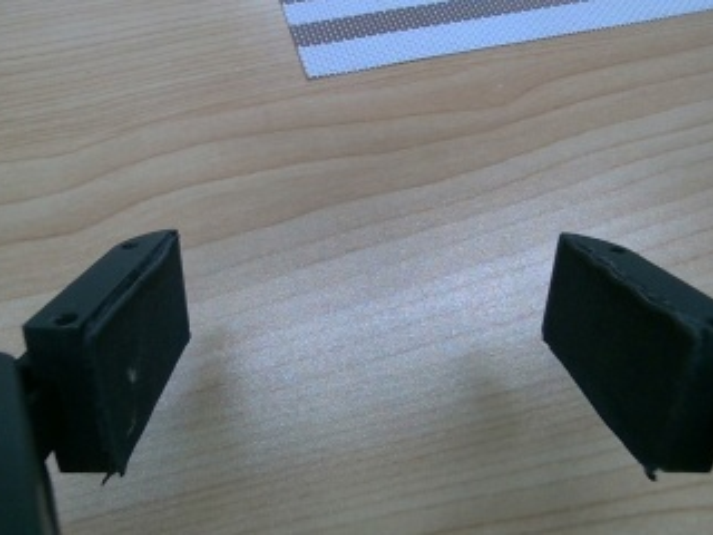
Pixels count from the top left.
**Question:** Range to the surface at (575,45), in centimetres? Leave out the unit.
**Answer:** 17.1

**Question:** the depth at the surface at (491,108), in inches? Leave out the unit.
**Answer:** 6.2

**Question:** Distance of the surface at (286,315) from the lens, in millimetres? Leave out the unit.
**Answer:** 125

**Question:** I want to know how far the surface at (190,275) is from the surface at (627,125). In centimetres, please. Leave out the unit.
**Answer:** 14.2

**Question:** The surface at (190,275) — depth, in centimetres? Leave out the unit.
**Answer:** 12.8

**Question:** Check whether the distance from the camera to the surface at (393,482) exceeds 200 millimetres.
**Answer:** No

